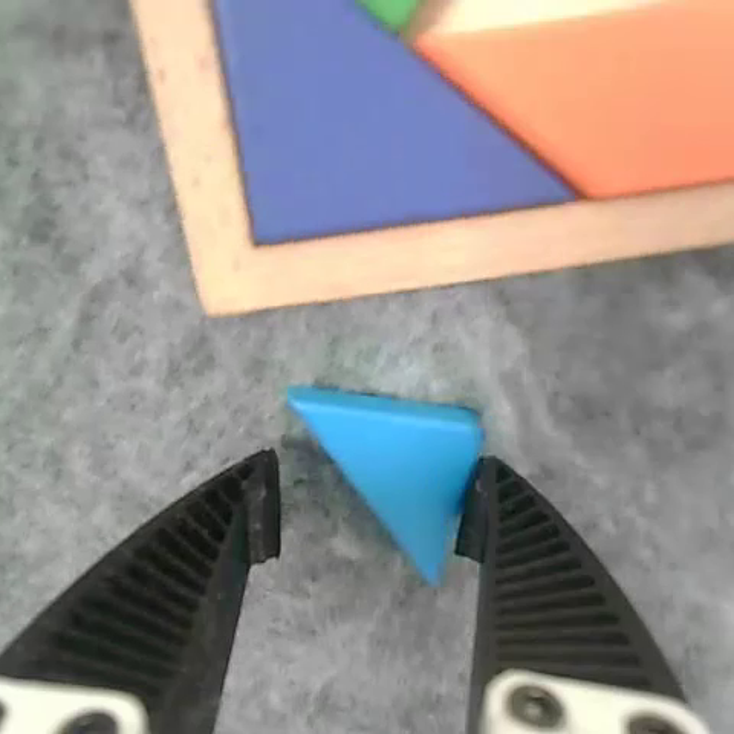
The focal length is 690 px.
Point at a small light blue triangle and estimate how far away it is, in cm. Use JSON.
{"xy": [398, 464], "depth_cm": 11.9}
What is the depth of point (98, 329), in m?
0.116
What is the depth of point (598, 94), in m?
0.103
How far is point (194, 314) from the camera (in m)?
0.116
